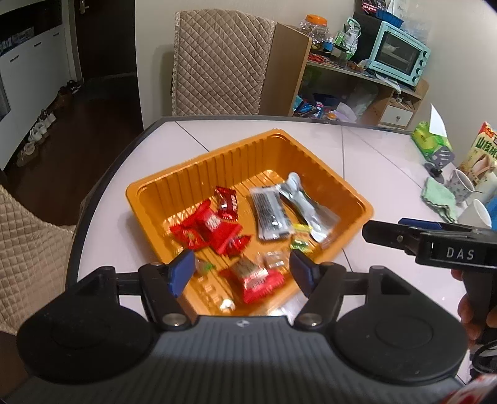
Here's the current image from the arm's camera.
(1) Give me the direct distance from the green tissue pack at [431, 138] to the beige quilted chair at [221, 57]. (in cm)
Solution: Best guess: 89.4 centimetres.
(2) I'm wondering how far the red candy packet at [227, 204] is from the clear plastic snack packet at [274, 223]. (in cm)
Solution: Close to 7.1 centimetres.
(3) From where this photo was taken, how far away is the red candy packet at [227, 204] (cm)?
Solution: I'd say 33.0 centimetres.
